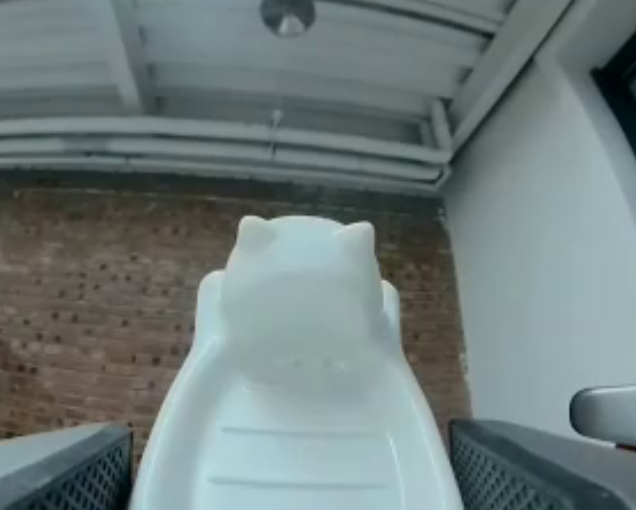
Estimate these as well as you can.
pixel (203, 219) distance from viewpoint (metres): 1.85
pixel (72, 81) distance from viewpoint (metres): 1.60
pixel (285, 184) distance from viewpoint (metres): 2.05
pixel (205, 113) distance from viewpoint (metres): 1.87
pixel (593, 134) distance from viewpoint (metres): 1.10
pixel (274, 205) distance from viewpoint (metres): 1.97
